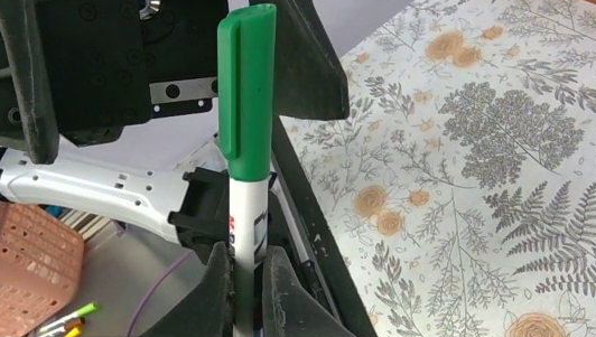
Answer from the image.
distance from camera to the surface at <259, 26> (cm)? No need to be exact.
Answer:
10
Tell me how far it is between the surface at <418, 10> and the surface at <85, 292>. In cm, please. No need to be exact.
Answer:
66
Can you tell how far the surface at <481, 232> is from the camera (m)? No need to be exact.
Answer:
0.45
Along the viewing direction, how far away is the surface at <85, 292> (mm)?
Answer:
756
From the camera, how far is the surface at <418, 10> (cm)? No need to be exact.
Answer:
68
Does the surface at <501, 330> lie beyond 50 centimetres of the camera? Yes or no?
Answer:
no
